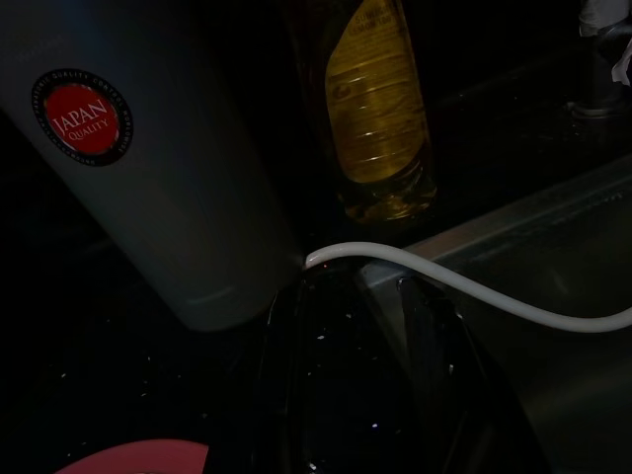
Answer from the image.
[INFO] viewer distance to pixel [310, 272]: 314 millimeters.
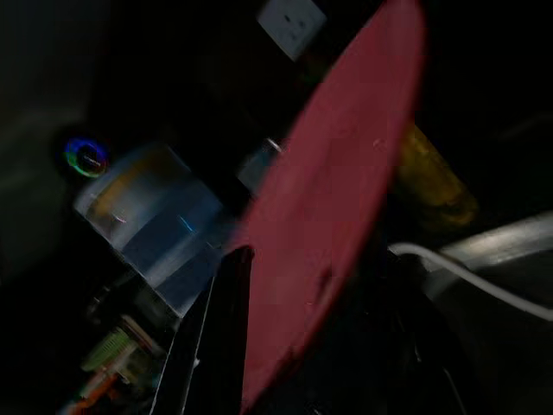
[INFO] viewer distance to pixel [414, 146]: 435 millimeters.
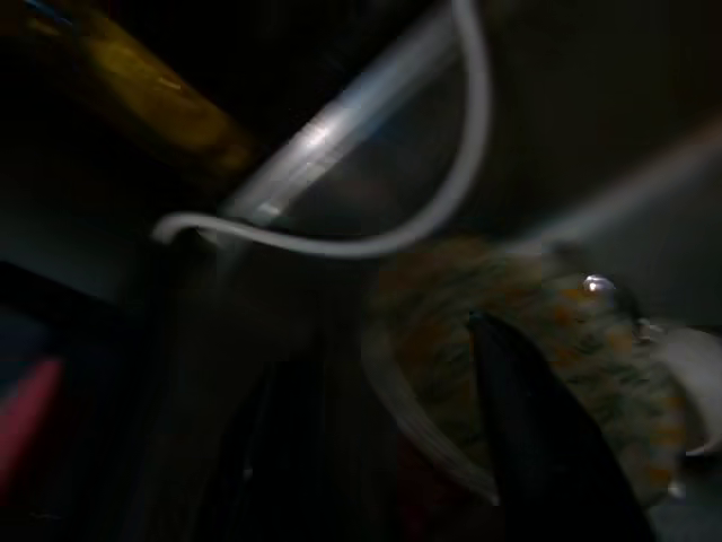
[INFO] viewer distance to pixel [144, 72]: 380 millimeters.
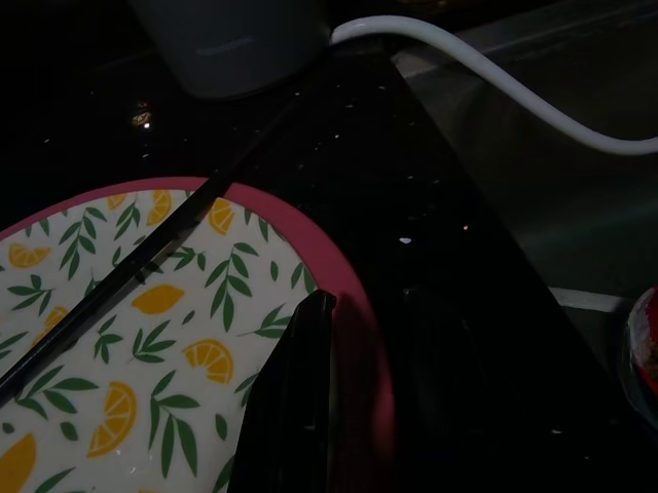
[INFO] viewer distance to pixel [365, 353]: 105 millimeters.
